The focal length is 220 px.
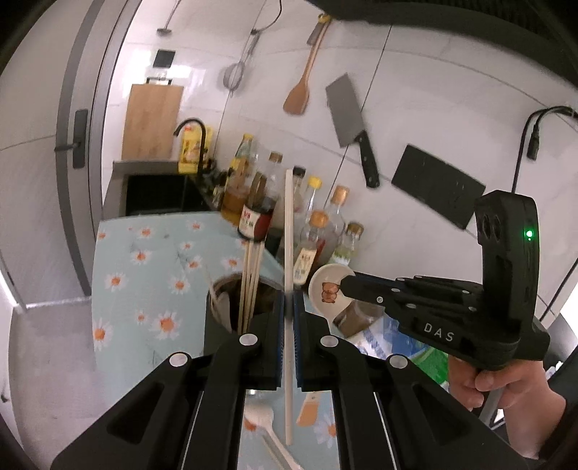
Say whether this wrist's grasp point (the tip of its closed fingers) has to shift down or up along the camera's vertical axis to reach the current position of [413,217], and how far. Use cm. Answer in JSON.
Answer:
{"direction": "up", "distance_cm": 8.0}

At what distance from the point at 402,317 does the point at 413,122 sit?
39.2 centimetres

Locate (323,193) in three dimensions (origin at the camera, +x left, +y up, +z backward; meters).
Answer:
(-0.082, 0.120, -0.543)

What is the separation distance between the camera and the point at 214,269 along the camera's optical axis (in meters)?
0.501

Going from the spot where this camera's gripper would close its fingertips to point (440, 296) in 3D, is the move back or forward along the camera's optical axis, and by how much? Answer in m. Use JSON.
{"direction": "forward", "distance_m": 0.023}

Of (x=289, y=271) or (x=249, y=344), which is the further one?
(x=289, y=271)

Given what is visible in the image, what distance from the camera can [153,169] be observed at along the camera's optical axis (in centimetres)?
86.9

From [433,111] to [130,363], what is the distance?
0.681 meters

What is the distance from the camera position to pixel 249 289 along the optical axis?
280mm

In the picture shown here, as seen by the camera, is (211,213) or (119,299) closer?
(119,299)

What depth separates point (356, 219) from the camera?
0.480 meters

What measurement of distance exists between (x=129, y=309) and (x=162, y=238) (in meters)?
0.244

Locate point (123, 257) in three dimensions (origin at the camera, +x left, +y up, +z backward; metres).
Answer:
(0.394, -0.037, -0.418)

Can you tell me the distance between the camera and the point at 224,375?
0.061 m

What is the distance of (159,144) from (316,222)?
0.888m

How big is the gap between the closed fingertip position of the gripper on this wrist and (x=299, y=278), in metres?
0.364

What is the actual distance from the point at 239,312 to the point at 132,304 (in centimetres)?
23.9

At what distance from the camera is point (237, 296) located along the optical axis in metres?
0.285

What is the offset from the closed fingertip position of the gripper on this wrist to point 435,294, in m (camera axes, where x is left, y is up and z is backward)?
(-0.123, -0.010, -0.026)

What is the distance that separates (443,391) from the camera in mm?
46

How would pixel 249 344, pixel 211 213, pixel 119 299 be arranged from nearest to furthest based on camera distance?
pixel 249 344, pixel 119 299, pixel 211 213

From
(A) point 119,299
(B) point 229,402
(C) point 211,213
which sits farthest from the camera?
(C) point 211,213

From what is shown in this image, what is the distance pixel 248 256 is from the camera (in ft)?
0.888

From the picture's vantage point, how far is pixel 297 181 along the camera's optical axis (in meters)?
0.539

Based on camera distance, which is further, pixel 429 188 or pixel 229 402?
pixel 429 188

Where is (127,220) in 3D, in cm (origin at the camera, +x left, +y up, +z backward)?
(48.2, 6.4, -53.1)

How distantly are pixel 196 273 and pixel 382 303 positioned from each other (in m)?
0.423
